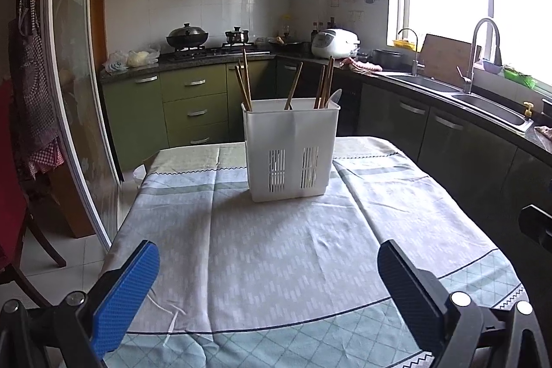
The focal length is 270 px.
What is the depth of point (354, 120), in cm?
132.1
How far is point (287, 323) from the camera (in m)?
0.252
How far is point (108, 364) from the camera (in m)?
0.184
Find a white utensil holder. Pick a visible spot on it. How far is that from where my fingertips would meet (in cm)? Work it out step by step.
Where the fingertips would meet: pixel (267, 239), depth ~ 13.1 cm
White utensil holder: pixel (290, 145), depth ~ 39.5 cm
Ahead = object depth - fingertip depth = 39.5 - 13.1 = 26.4 cm
Right of the fingertips ~ 3.4 cm
Down from the fingertips ~ -7.2 cm
Total distance = sqrt(ahead**2 + right**2 + down**2) = sqrt(26.4**2 + 3.4**2 + (-7.2)**2) = 27.6 cm
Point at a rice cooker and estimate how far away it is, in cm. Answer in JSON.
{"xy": [340, 44], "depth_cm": 155.3}
